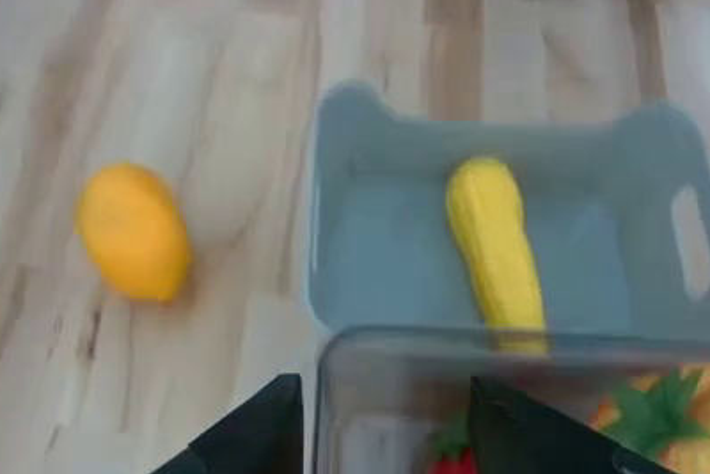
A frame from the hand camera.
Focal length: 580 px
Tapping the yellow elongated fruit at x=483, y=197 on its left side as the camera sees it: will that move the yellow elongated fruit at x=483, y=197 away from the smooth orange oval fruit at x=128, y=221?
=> yes
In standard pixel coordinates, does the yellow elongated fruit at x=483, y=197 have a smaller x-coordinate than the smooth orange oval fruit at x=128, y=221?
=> no
